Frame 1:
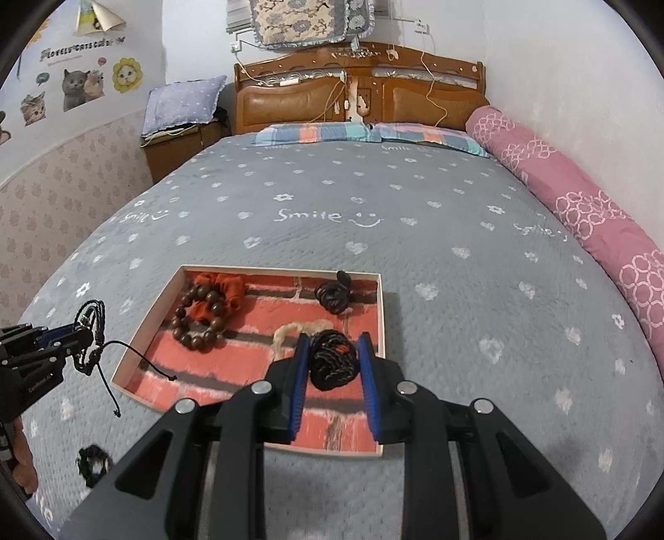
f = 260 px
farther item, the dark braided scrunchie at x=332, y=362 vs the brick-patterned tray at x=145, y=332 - the brick-patterned tray
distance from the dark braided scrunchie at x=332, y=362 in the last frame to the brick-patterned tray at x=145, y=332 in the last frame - 32.6 cm
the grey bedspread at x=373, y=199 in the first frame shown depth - 62.9 cm
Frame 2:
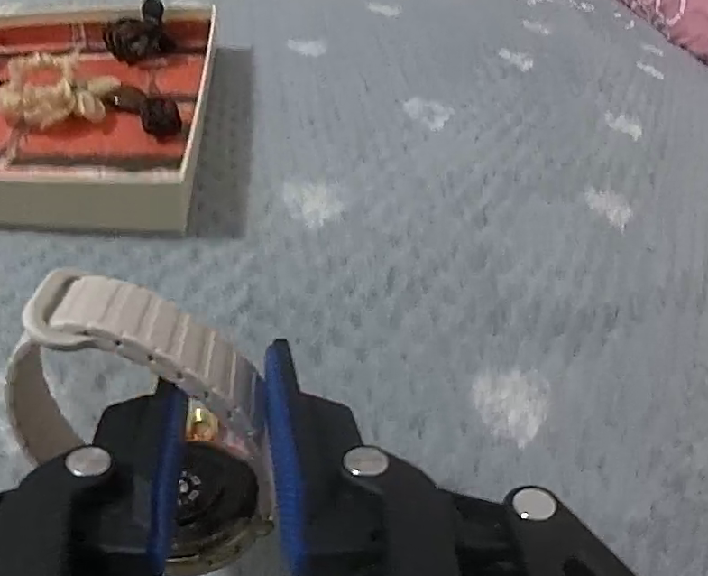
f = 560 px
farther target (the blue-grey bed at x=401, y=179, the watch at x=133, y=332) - the blue-grey bed
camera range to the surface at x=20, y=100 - 28.1 cm
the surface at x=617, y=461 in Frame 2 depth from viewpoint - 20.8 cm
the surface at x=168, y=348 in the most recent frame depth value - 9.9 cm
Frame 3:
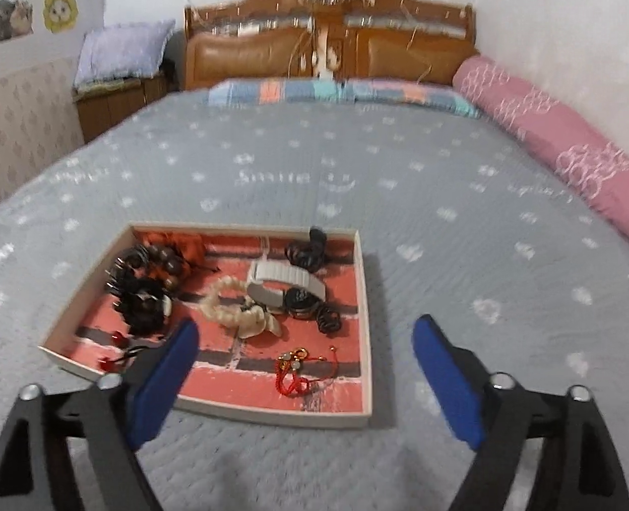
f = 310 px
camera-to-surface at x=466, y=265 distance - 38.8 cm
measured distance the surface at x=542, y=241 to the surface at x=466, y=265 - 18.9 cm
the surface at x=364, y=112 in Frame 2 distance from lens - 36.9 cm
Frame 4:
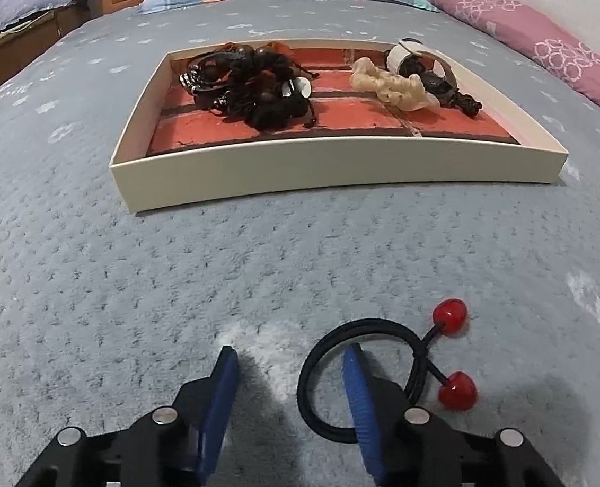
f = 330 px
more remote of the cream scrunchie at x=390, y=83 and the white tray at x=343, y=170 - the cream scrunchie
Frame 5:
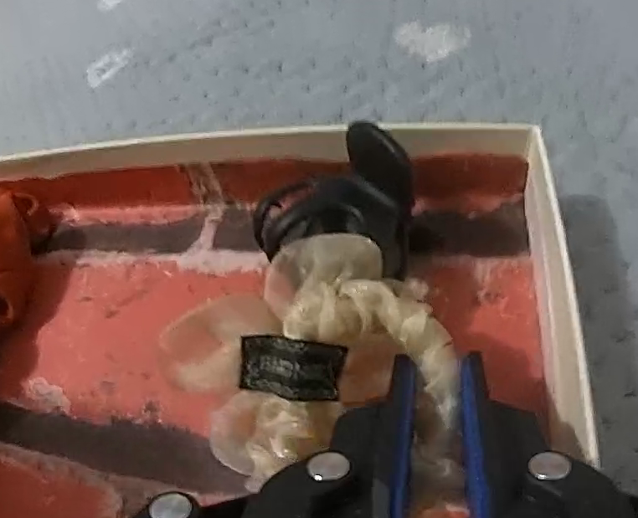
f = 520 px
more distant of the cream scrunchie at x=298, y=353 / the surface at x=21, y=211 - the surface at x=21, y=211
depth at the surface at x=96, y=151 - 18.8 cm
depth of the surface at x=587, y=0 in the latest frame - 25.6 cm
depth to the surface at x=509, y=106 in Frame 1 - 101.5 cm
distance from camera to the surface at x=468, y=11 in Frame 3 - 127.8 cm
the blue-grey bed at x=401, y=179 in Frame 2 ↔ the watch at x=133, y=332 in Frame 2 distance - 24.4 cm
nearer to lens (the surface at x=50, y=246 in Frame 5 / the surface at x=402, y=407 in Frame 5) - the surface at x=402, y=407 in Frame 5
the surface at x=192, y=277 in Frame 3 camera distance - 36.4 cm
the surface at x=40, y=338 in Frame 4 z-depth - 11.5 cm
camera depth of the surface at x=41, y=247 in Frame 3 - 39.3 cm
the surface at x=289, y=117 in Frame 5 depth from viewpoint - 22.6 cm
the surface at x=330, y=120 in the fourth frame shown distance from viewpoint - 24.4 cm
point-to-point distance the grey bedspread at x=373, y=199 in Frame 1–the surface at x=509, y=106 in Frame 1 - 131.7 cm
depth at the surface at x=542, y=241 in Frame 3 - 42.6 cm
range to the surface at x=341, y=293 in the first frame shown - 32.9 cm
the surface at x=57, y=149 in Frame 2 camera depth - 29.1 cm
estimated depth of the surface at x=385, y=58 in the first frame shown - 123.8 cm
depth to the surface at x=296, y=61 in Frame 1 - 130.4 cm
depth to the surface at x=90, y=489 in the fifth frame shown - 14.3 cm
